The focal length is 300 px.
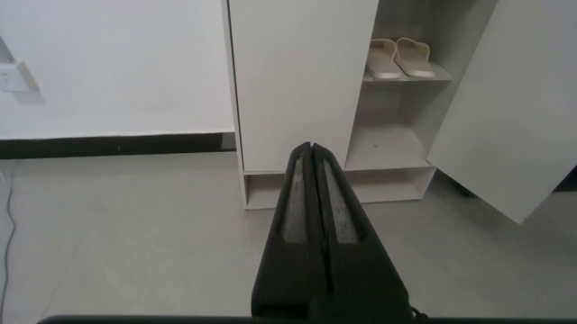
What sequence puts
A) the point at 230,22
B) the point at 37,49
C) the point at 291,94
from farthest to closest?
1. the point at 37,49
2. the point at 291,94
3. the point at 230,22

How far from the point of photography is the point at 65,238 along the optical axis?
78.5 cm

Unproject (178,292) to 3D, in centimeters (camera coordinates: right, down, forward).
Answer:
(-26.0, 30.7, 70.6)

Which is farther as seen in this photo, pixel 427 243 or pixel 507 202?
pixel 427 243

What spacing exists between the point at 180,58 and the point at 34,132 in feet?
1.805

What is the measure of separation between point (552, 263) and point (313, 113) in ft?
2.572

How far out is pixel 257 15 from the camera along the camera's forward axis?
497 mm

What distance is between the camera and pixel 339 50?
558 mm

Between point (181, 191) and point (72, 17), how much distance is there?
20.87 inches

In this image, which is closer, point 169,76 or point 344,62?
point 344,62

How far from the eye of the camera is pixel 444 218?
87.9 cm

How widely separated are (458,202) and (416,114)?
1.020ft

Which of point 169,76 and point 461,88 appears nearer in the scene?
point 461,88

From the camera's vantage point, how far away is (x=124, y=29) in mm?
766

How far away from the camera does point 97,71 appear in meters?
0.829

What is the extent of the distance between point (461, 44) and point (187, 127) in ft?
2.657

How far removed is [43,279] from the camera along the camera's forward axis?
712 millimetres

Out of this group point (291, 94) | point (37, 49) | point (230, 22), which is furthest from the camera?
point (37, 49)

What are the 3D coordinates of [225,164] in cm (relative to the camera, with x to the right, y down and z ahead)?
(-20.7, -0.2, 99.9)

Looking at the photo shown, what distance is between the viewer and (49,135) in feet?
3.094

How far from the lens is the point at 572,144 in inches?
20.94

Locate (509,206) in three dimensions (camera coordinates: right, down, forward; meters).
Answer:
(0.508, 0.095, 0.663)

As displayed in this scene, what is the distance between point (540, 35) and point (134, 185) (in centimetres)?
105.5
